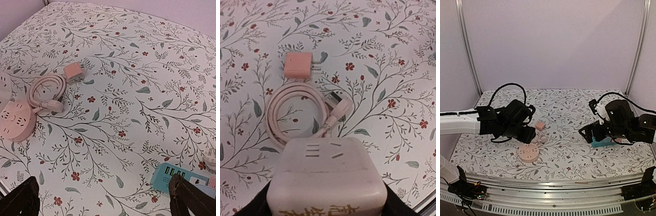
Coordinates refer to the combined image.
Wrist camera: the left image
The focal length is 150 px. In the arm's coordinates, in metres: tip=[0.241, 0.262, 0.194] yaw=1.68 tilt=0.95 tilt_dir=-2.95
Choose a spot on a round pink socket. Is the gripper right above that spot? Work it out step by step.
Round pink socket: at (16, 118)
Where the gripper would land: (115, 185)
Offset right in the image ≈ -0.214 m
Offset up in the image ≈ 0.133 m
Image right, in the arm's axes = (cos(yaw), sin(yaw)) = (cos(1.68), sin(1.68)) = (-0.109, 0.994)
Image up, in the arm's axes = (-sin(yaw), cos(yaw)) = (-0.994, -0.109)
Move = offset right × image right + offset up × image up = -0.214 × (-0.109, 0.994) + 0.133 × (-0.994, -0.109) = (-0.109, -0.227) m
Target = tip + move = (0.241, 0.262) + (-0.109, -0.227) = (0.132, 0.035) m
Length of the move = √((-0.109)² + (-0.227)²) = 0.252 m
Lined up (within 0.02 m)? 0.252 ≥ 0.02, so no
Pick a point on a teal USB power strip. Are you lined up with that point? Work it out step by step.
Teal USB power strip: at (162, 177)
Where the gripper would land: (115, 185)
Offset right in the image ≈ 0.080 m
Offset up in the image ≈ 0.006 m
Image right, in the arm's axes = (cos(yaw), sin(yaw)) = (cos(1.68), sin(1.68)) = (-0.109, 0.994)
Image up, in the arm's axes = (-sin(yaw), cos(yaw)) = (-0.994, -0.109)
Move = offset right × image right + offset up × image up = 0.080 × (-0.109, 0.994) + 0.006 × (-0.994, -0.109) = (-0.015, 0.079) m
Target = tip + move = (0.241, 0.262) + (-0.015, 0.079) = (0.226, 0.341) m
Length of the move = √((-0.015)² + 0.079²) = 0.080 m
Lined up (within 0.02 m)? 0.080 ≥ 0.02, so no
